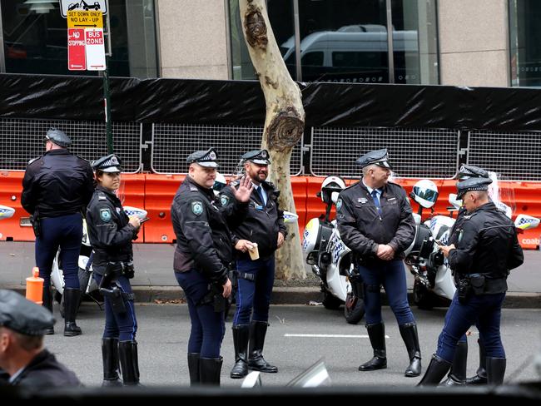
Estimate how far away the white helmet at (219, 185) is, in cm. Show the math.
Endpoints: (222, 174), (216, 195)
Real size ≈ 24.7 cm
Size in the image = √((222 − 216)² + (195 − 174)²) = 22 px
Focal length ≈ 1530 px
Distance from the camera = focal length × real size ÷ size in the image = 1530 × 24.7 ÷ 22 = 1717.8 cm
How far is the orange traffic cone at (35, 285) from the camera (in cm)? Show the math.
Endpoints: (35, 266), (34, 302)
Real size ≈ 28.4 cm
Size in the image = √((35 − 34)² + (302 − 266)²) = 36 px
Distance from the camera = focal length × real size ÷ size in the image = 1530 × 28.4 ÷ 36 = 1207.0 cm
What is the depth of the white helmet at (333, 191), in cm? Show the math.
Endpoints: (333, 175), (333, 203)
Real size ≈ 32.2 cm
Size in the image = 203 − 175 = 28 px
Distance from the camera = focal length × real size ÷ size in the image = 1530 × 32.2 ÷ 28 = 1759.5 cm
